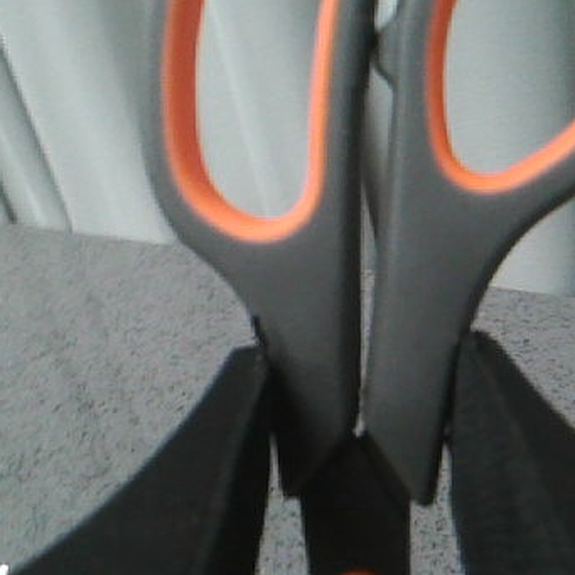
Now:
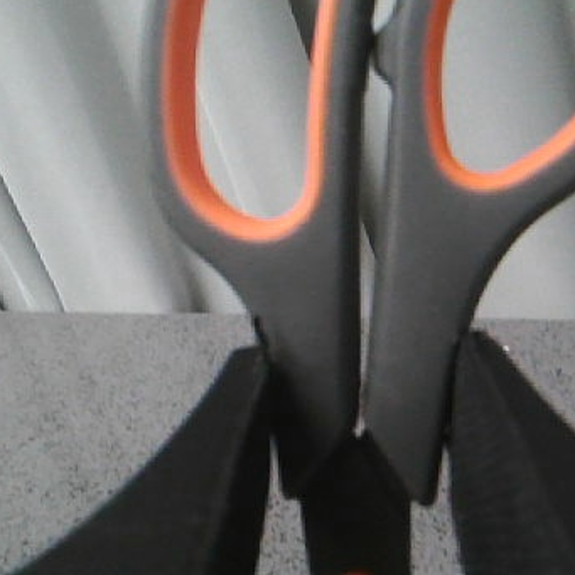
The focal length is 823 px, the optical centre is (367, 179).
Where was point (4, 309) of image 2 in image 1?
[15, 222]
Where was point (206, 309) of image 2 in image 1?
hidden
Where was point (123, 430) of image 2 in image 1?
[128, 354]
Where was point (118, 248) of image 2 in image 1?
[129, 181]
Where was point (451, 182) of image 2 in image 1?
moved
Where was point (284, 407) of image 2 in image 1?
on the gripper
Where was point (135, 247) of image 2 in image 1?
[145, 181]
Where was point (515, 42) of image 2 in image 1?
[519, 39]
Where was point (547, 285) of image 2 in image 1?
[524, 260]
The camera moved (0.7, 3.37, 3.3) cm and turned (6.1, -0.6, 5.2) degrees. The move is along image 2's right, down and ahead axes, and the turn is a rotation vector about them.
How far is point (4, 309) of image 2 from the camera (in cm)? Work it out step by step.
In image 1: (15, 222)
Lens distortion: small
Corrected for the turn = (15, 222) rotated by (-6.1, 0.6, -5.2) degrees = (30, 342)
Shift in y = 342 - 309 = 33 px
Pixels from centre = 342 - 179 = 163 px
Depth = (focal length × move down - pixels from centre × move ahead) / shift = (823 × 3.37 - 163 × 3.3) / 33 = (2773.51 - 537.9) / 33 = 2235.61 / 33 = 67.7 cm
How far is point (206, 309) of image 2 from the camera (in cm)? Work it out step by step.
In image 1: hidden, so can't triangulate
Depth by eye ≈ 59.1 cm
